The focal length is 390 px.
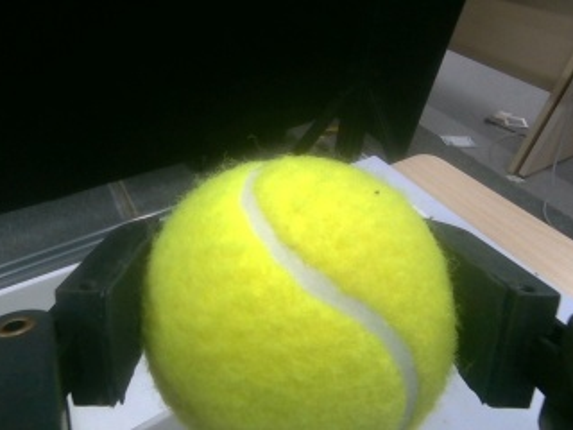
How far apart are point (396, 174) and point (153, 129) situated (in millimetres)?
878

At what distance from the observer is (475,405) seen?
0.846 ft

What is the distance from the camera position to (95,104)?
3.203 ft

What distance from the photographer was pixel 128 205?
1.303 metres

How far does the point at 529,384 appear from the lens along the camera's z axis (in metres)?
0.076

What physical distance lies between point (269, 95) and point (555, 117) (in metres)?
1.032

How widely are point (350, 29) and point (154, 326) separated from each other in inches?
54.06

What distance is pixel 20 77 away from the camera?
83.2 centimetres

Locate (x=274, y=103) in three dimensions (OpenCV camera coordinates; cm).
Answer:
(-4.2, -37.9, 132.1)

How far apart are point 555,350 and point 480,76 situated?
2.699 m

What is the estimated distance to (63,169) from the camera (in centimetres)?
104.1

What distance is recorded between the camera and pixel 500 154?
5.848 ft

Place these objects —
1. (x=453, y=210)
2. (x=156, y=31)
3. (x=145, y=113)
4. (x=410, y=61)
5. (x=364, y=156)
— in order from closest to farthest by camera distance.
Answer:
1. (x=453, y=210)
2. (x=156, y=31)
3. (x=145, y=113)
4. (x=410, y=61)
5. (x=364, y=156)

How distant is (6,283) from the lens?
1025mm

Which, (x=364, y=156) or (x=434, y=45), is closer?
(x=434, y=45)

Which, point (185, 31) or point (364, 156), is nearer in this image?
point (185, 31)

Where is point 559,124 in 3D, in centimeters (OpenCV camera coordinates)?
(100.0, -33.3, 151.9)

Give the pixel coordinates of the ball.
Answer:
(299, 296)
